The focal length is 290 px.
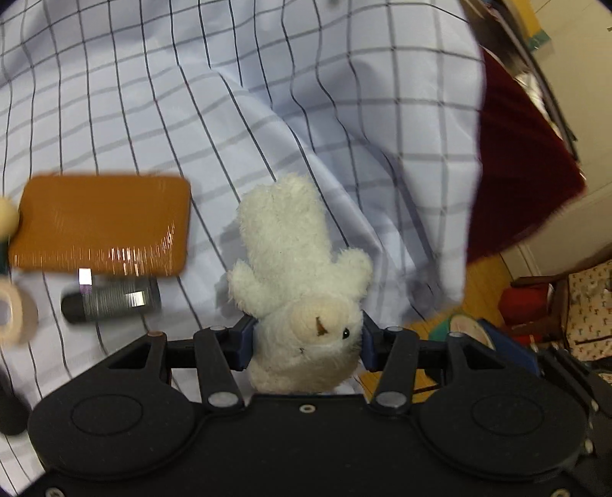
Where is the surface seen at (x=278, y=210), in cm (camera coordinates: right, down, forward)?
(-1.5, -2.0, 14.4)

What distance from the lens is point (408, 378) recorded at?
0.068 m

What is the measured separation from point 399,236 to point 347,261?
0.086 metres

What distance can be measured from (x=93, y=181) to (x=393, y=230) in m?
0.224

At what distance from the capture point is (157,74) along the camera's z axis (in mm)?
215

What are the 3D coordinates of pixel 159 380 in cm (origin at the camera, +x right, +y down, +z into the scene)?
(-4.0, 3.5, 6.3)

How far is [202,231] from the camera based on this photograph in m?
0.190

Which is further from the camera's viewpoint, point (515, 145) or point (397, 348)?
point (515, 145)

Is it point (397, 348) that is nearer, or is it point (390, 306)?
point (397, 348)

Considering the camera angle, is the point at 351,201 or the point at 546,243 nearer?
the point at 351,201

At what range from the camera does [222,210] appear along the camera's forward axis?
0.664 ft

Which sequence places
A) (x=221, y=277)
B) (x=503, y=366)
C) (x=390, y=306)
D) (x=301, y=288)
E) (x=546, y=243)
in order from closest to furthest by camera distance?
1. (x=503, y=366)
2. (x=301, y=288)
3. (x=221, y=277)
4. (x=390, y=306)
5. (x=546, y=243)

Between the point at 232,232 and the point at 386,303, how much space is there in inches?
5.08

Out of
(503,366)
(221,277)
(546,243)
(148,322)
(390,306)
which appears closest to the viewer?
(503,366)

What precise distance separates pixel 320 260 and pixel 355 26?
0.187 meters

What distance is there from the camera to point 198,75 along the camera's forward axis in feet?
0.727

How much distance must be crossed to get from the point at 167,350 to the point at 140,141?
7.33 inches

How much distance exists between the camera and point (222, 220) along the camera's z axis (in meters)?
0.199

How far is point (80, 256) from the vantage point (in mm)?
134

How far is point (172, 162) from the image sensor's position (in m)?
0.198

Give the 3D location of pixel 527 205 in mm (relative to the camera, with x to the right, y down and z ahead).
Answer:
(201, -41, 202)

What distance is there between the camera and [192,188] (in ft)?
0.648

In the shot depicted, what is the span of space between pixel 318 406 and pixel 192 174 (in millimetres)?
195
